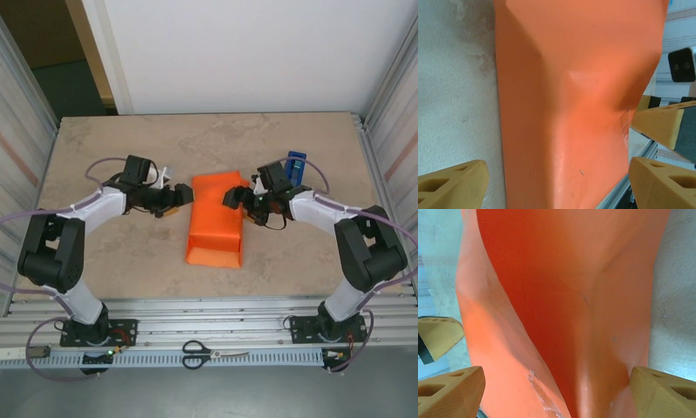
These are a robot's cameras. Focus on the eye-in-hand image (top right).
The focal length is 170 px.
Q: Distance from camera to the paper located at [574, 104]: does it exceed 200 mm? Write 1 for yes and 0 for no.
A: 0
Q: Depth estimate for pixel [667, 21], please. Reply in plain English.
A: From where the picture was taken, pixel [667, 21] is about 58.2 cm away.
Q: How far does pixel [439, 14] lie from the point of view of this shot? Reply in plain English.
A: Relative to the camera, pixel [439, 14] sits at a depth of 12.1 cm.
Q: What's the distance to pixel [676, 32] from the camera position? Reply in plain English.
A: The distance from the camera to pixel [676, 32] is 57.4 cm.
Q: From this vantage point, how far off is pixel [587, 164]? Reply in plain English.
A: Seen from the camera, pixel [587, 164] lies at a depth of 14.9 cm.
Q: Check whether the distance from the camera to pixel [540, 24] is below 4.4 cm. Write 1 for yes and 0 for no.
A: 0
